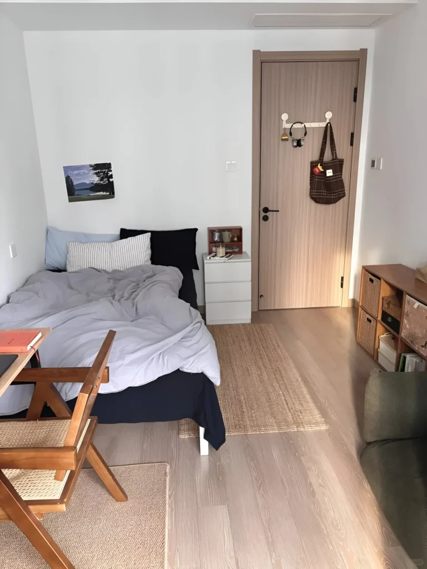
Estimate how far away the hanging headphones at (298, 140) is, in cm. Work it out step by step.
Opposite edges: (298, 121), (298, 147)
True size ≈ 23.2 cm
Apparent size = 147 − 121 = 26 px
Focal length ≈ 400 px
Depth = focal length × true size ÷ apparent size = 400 × 23.2 ÷ 26 = 356.9 cm
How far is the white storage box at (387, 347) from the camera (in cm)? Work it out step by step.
Opposite edges: (392, 334), (391, 362)
True size ≈ 19.3 cm
Apparent size = √((392 − 391)² + (362 − 334)²) = 28 px
Depth = focal length × true size ÷ apparent size = 400 × 19.3 ÷ 28 = 275.7 cm
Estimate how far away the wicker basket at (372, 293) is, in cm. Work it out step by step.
Opposite edges: (364, 270), (377, 317)
True size ≈ 35.3 cm
Apparent size = √((377 − 364)² + (317 − 270)²) = 49 px
Depth = focal length × true size ÷ apparent size = 400 × 35.3 ÷ 49 = 288.2 cm
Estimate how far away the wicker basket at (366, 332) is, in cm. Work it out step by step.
Opposite edges: (360, 309), (373, 356)
True size ≈ 36.3 cm
Apparent size = √((373 − 360)² + (356 − 309)²) = 49 px
Depth = focal length × true size ÷ apparent size = 400 × 36.3 ÷ 49 = 296.3 cm
